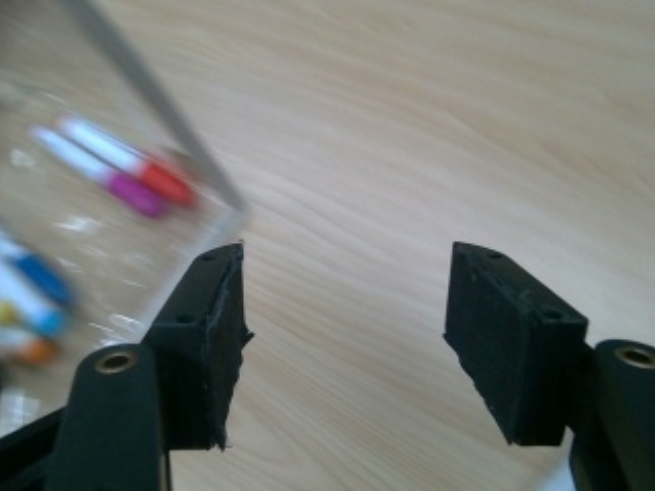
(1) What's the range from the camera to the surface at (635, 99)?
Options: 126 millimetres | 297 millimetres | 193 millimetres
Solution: 297 millimetres
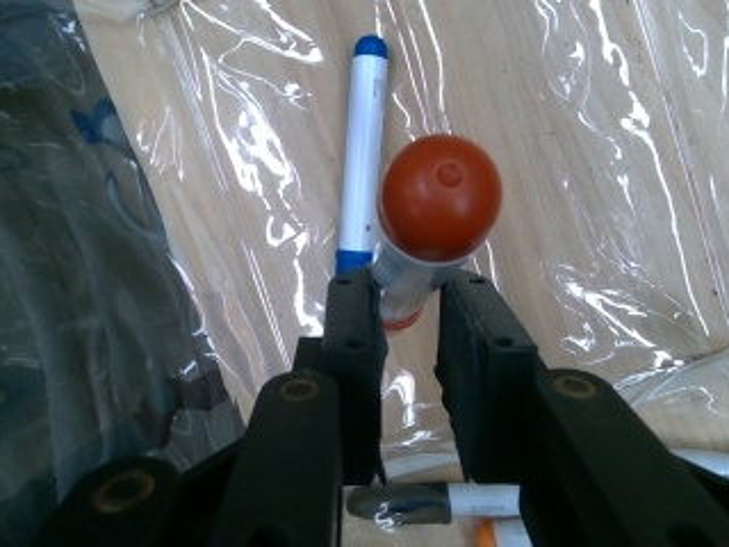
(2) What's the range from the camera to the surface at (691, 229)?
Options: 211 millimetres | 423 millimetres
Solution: 211 millimetres
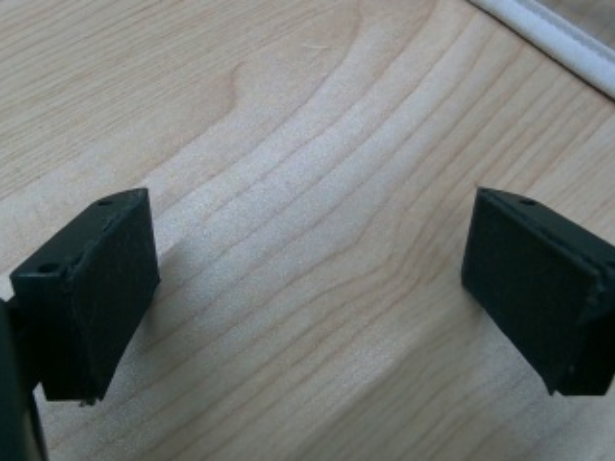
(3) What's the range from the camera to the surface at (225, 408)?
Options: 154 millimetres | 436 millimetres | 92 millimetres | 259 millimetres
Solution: 92 millimetres
